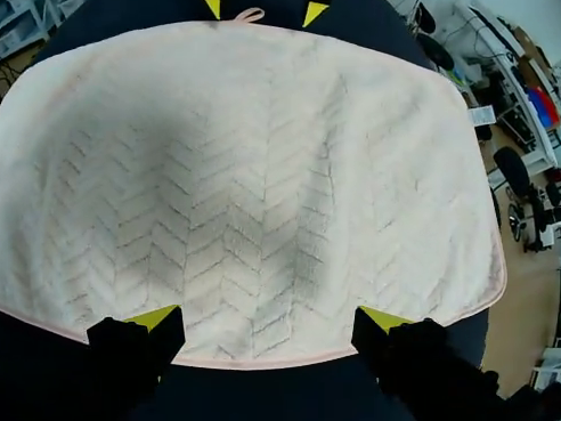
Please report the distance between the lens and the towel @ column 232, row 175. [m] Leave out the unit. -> 0.17
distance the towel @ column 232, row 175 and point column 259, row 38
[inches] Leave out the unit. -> 7
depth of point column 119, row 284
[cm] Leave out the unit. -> 13
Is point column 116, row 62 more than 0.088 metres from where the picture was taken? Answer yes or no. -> yes
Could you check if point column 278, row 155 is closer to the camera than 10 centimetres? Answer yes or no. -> no
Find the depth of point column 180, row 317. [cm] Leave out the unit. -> 10
